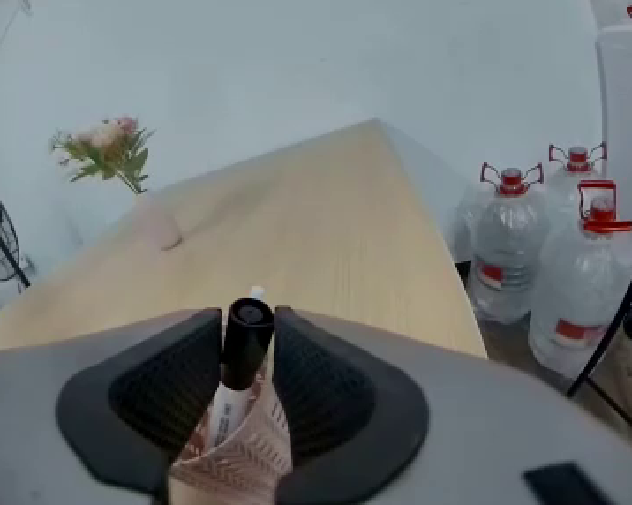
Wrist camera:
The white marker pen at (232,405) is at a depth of thirteen centimetres.
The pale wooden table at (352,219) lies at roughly thirty-nine centimetres from the camera.
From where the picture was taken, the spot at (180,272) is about forty centimetres away.
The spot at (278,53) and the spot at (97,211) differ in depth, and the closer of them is the spot at (278,53).
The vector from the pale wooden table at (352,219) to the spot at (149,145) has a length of one hundred five centimetres.
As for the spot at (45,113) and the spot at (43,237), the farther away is the spot at (43,237).
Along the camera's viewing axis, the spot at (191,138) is ninety-two centimetres out.
